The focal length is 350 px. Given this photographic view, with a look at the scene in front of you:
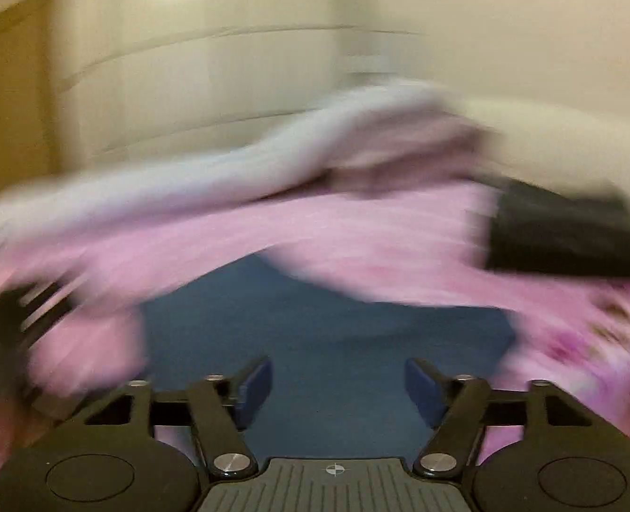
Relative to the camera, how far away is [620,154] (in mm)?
537

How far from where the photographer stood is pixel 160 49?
1.858 metres

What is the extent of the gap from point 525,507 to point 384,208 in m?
0.798

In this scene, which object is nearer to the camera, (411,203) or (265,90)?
(411,203)

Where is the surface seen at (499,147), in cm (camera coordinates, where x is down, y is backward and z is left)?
(-34.0, -93.1, -55.4)

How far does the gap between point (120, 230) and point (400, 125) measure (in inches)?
31.36

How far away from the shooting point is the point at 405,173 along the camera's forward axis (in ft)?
3.073

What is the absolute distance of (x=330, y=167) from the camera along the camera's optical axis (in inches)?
36.91

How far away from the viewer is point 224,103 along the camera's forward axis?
6.881 ft

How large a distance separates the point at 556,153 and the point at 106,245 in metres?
1.149

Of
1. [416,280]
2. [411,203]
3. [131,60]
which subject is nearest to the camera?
[416,280]

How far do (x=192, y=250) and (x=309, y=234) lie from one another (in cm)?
23.1

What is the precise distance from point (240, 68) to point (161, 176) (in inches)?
60.41

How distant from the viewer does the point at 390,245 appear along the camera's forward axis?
23.69 inches

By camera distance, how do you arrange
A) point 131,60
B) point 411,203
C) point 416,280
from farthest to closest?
1. point 131,60
2. point 411,203
3. point 416,280

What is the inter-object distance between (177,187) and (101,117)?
1687mm

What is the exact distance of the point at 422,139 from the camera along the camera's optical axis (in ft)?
2.959

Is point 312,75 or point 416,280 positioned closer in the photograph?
point 416,280

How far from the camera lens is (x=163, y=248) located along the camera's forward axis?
67.2cm

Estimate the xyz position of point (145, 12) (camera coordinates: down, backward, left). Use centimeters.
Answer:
(-162.9, -171.9, 115.2)

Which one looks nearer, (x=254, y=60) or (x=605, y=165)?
(x=605, y=165)

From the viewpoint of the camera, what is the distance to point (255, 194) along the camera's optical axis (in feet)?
3.074

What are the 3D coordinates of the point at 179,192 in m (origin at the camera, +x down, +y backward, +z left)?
(-0.170, -0.878, 0.360)
